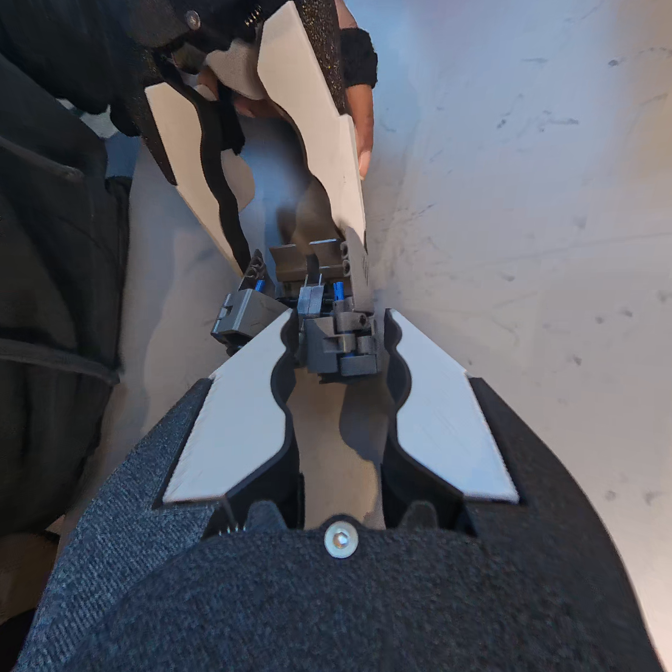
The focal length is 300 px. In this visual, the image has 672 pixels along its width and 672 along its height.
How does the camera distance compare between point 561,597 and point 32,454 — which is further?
point 32,454

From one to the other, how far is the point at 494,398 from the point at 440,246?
0.344ft

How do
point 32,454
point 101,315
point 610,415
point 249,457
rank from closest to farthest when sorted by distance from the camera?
point 249,457 → point 610,415 → point 32,454 → point 101,315

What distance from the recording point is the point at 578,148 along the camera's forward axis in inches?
5.68

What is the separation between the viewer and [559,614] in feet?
0.14

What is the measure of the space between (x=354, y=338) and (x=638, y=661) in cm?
10.6

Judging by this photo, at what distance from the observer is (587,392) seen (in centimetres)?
12.6

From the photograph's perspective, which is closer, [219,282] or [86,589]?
[86,589]

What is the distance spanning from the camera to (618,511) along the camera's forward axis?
4.53 inches

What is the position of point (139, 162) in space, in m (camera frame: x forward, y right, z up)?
(0.301, -0.187, 0.166)

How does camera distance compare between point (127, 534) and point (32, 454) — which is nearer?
point (127, 534)

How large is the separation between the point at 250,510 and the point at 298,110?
0.494ft

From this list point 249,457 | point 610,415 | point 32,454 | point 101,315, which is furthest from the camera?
point 101,315

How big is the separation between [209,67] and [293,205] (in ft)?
0.26

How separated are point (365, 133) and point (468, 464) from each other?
0.16 metres

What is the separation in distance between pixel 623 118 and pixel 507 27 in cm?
8.7

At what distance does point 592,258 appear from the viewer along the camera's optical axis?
0.440 feet

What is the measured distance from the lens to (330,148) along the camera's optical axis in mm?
138

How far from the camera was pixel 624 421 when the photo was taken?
0.12m

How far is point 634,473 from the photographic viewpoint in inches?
4.54

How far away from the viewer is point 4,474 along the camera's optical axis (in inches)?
8.23

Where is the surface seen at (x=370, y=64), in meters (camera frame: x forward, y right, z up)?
(0.149, 0.017, 0.130)

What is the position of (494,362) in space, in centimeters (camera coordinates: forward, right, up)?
(14.3, 7.6, -1.3)
